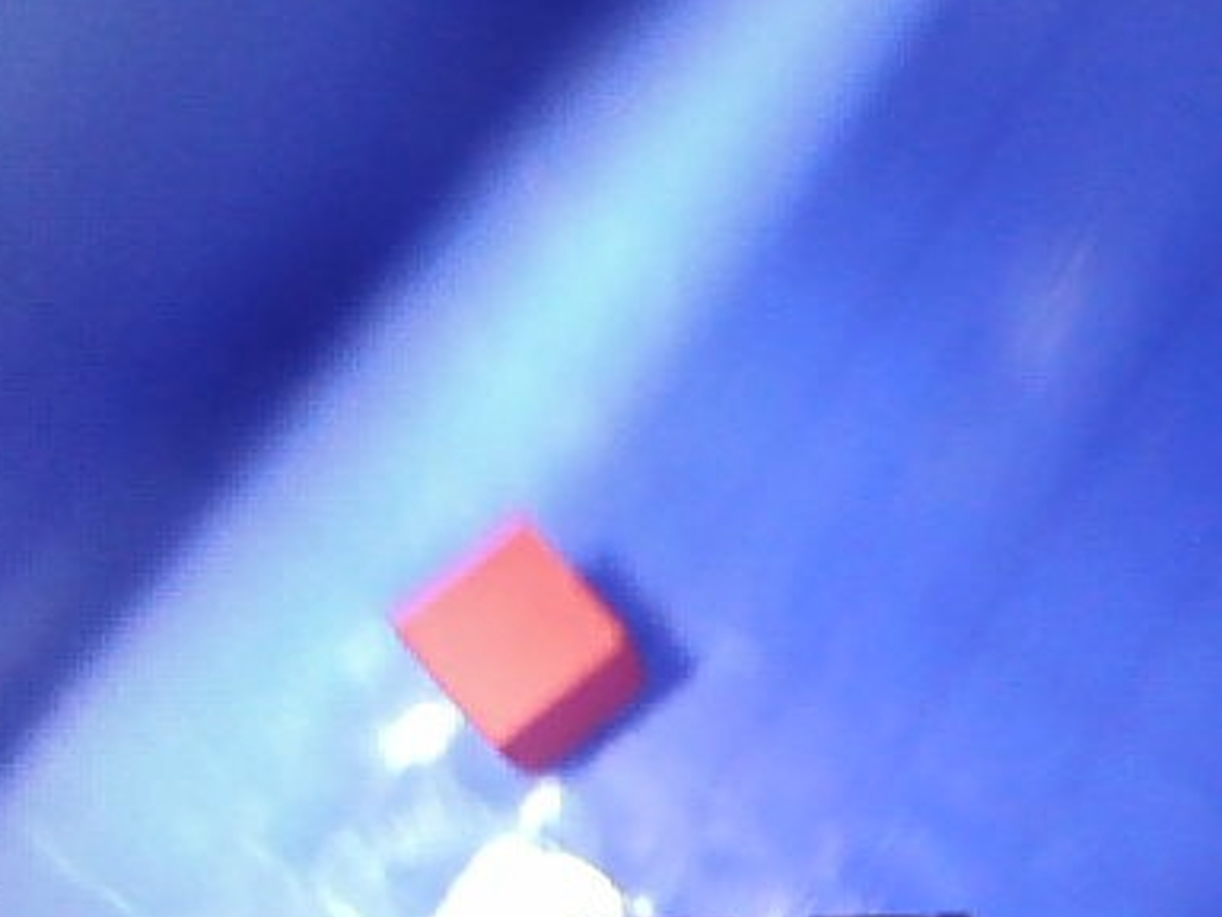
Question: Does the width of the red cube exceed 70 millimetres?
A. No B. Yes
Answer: A. No

